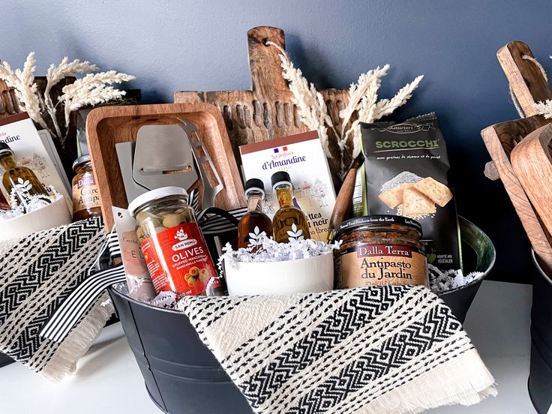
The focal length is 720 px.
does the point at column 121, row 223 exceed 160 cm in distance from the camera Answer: nope
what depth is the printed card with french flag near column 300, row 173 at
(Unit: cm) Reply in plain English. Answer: The image puts the printed card with french flag near column 300, row 173 at a depth of 83.5 cm.
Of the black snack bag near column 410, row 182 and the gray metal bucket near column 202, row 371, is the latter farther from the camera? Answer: nope
